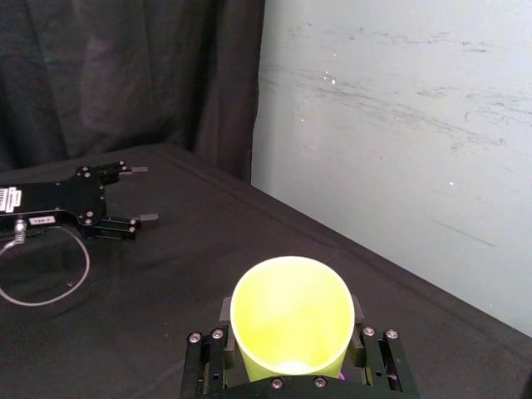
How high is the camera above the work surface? 11.7 inches
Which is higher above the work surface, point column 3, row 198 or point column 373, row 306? point column 3, row 198
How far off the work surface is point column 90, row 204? 4.6 inches
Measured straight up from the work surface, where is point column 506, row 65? 10.0 inches
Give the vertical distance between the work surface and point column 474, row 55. 10.4 inches
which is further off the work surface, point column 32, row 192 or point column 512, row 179 point column 32, row 192
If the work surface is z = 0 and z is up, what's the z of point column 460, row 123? 6.0 inches
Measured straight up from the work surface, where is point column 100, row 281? 0.0 inches
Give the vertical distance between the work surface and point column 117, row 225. 3.9 inches
